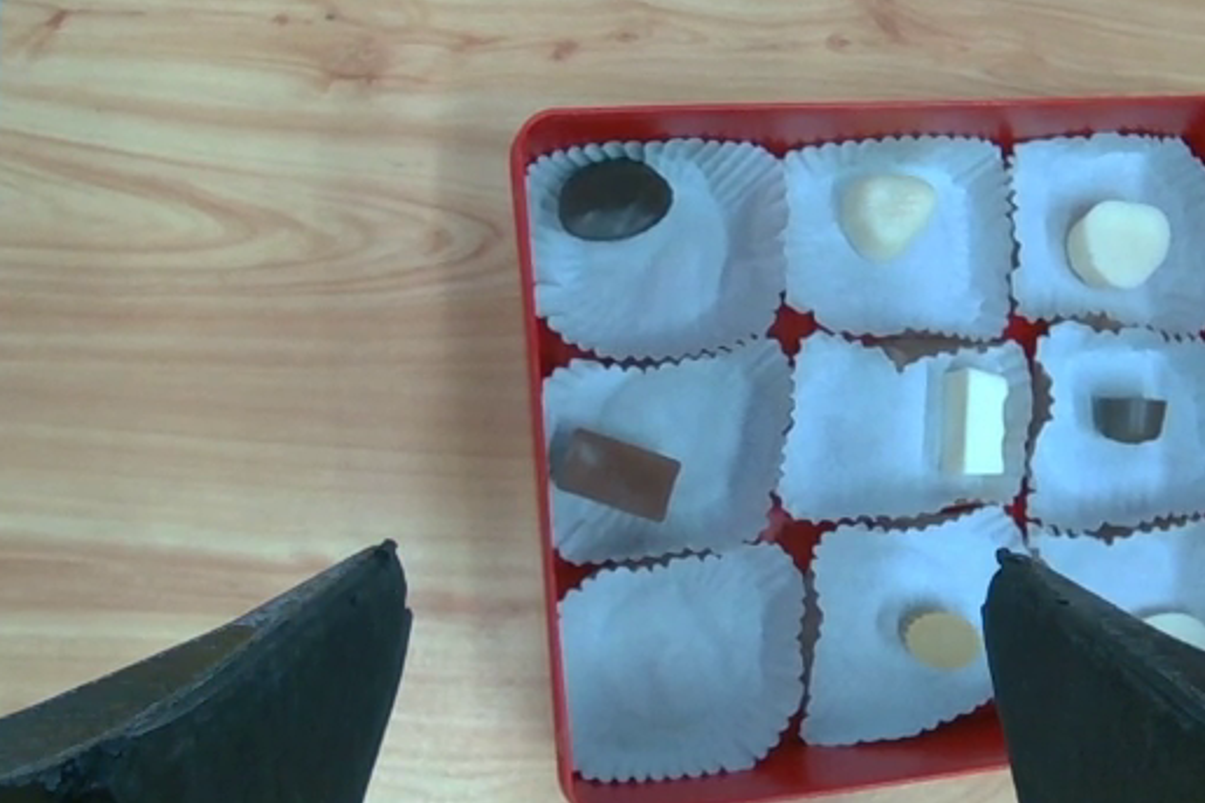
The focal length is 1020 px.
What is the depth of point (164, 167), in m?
0.32
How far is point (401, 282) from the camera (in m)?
0.33
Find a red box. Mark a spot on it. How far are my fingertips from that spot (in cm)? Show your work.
Where the fingertips would meet: pixel (694, 571), depth ≈ 14.9 cm
Red box: pixel (913, 115), depth ≈ 32.3 cm
Ahead = object depth - fingertip depth = 32.3 - 14.9 = 17.4 cm
Right of the fingertips ≈ 6.9 cm
Down from the fingertips ≈ -12.5 cm
Distance = √(ahead² + right² + down²) = √(17.4² + 6.9² + (-12.5)²) = 22.5 cm
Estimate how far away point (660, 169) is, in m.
0.33
